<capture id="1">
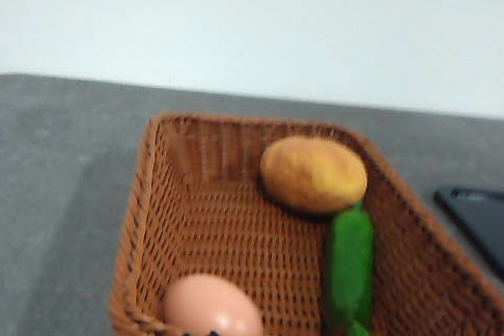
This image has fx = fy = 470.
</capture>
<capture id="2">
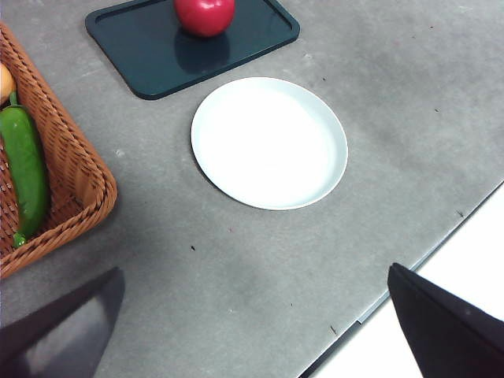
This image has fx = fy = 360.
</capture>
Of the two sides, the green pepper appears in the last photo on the left.
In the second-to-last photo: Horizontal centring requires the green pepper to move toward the left.
